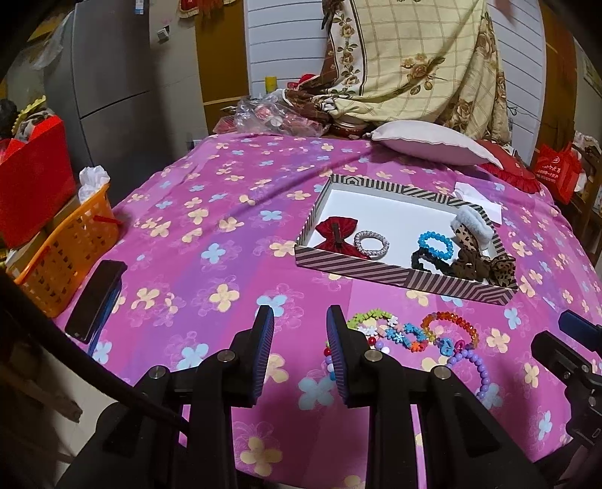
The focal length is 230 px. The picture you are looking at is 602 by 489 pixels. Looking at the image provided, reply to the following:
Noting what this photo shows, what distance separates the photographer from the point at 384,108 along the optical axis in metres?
0.82

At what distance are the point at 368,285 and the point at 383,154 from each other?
504 millimetres

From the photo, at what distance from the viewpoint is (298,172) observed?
483 millimetres

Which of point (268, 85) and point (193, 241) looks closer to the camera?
point (193, 241)

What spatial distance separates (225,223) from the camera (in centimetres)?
38.6

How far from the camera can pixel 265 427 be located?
0.17 metres

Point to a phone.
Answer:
(96, 301)

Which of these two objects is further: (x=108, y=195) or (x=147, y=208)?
(x=108, y=195)

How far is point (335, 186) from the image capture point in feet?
1.50

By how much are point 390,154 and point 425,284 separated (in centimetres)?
51.2

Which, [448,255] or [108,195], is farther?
[108,195]

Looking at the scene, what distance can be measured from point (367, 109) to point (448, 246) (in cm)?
74.9

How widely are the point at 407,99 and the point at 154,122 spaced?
1.36 metres

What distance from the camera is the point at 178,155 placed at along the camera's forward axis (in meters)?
1.49

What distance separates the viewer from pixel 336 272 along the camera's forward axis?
299 mm

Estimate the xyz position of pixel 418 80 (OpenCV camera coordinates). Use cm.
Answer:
(51.9, -76.6, 71.7)

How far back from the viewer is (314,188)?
0.48 m

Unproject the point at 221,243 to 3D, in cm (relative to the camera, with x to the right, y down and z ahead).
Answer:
(-12.8, -1.5, 35.3)
